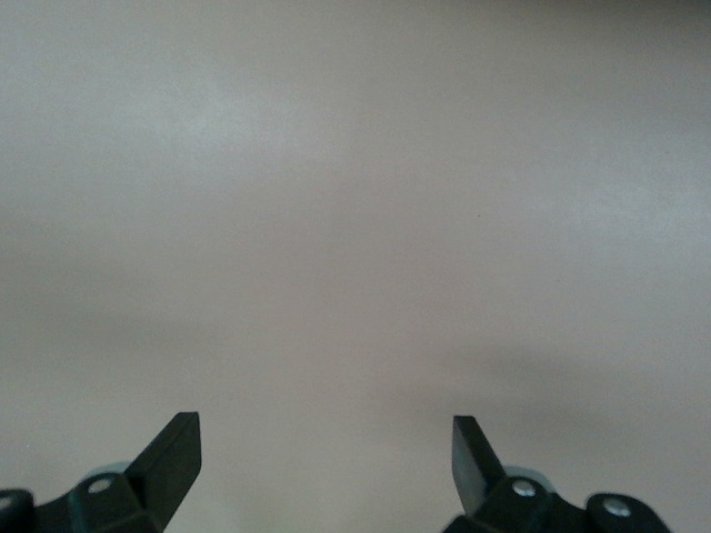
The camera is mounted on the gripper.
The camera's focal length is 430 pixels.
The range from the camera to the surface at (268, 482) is 58.5 cm.
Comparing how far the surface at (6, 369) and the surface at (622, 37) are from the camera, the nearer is the surface at (622, 37).
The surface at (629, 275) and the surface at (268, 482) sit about 54.3 cm from each other.
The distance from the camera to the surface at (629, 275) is 52.9 cm.
